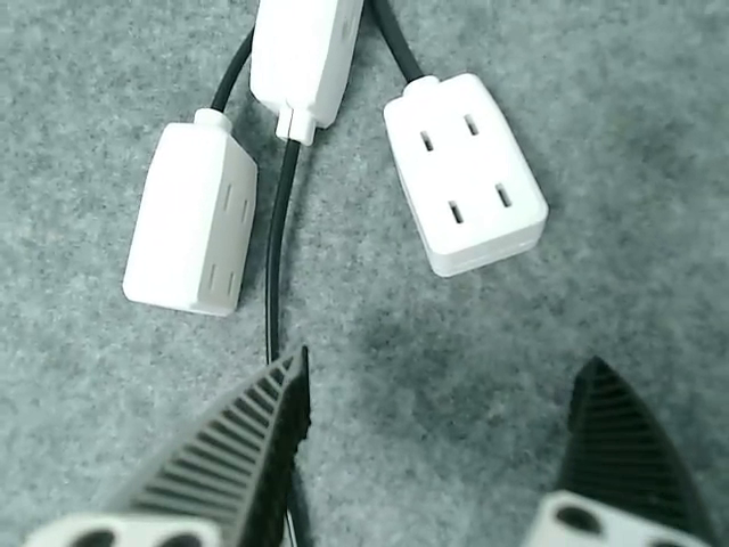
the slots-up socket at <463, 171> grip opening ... 30 mm
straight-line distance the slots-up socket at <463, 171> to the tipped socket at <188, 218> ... 71 mm
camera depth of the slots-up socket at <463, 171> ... 128 mm
